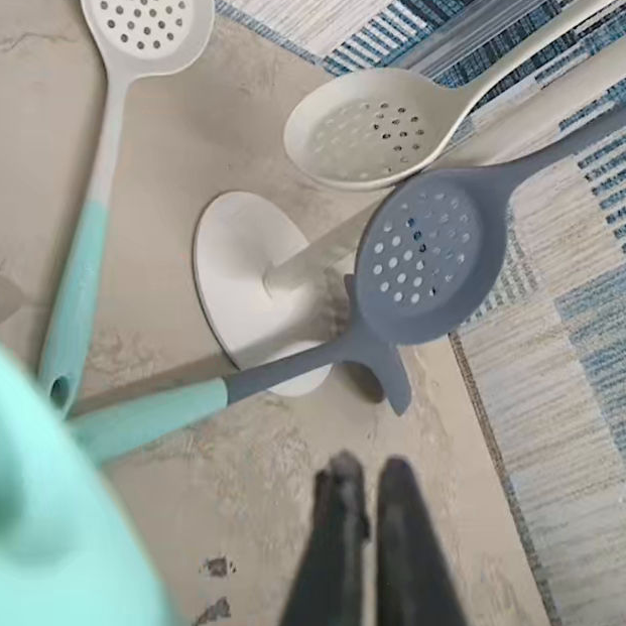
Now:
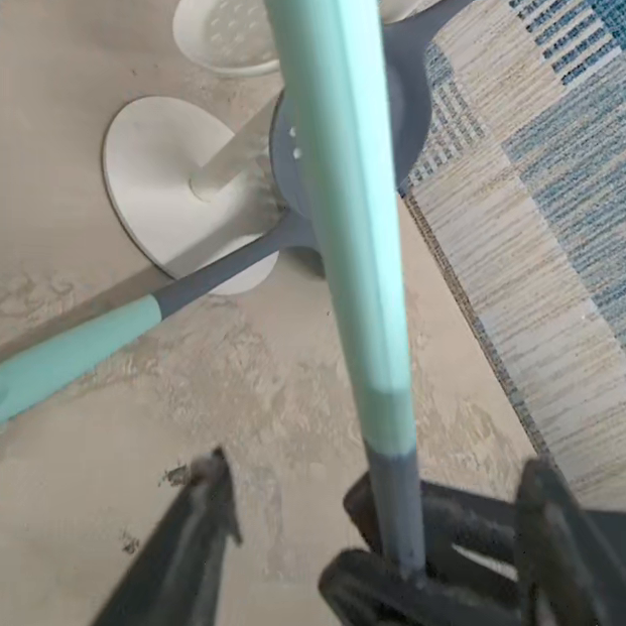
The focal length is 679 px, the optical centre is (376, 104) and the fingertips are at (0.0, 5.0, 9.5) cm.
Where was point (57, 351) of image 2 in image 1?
[134, 414]
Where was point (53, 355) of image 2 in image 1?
[130, 417]
